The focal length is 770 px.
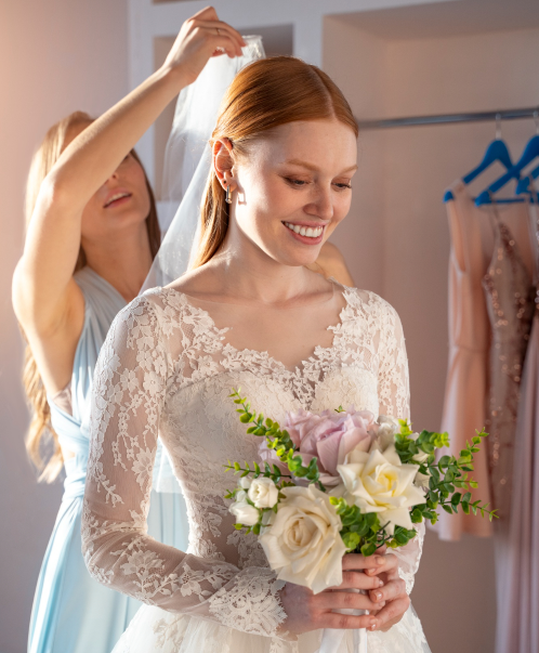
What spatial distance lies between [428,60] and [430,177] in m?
0.39

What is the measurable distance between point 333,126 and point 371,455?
572 millimetres

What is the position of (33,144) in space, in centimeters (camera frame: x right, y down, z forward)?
(-68, -52, 221)

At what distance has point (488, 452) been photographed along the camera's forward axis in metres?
2.22

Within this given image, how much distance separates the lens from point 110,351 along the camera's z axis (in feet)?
4.07

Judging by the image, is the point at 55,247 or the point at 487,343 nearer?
the point at 55,247

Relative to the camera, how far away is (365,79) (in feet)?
8.11

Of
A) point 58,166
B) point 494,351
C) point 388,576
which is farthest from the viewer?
point 494,351

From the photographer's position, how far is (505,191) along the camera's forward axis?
2.46 m

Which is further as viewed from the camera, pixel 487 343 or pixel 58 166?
pixel 487 343

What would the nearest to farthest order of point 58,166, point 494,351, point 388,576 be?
point 388,576, point 58,166, point 494,351

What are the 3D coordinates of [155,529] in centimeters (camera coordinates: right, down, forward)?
(-28, 49, 186)

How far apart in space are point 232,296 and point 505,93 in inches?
60.6

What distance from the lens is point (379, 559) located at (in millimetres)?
1029

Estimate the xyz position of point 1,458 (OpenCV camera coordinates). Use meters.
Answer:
(-0.76, 0.38, 2.18)

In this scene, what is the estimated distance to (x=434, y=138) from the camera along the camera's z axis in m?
2.57

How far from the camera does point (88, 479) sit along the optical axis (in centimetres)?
123

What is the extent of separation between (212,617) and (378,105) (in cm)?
189

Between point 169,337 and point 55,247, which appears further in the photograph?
point 55,247

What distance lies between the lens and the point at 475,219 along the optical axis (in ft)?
7.41

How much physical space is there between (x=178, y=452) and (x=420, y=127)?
5.59 feet

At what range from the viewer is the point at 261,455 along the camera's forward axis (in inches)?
40.6

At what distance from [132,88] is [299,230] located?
1433 mm
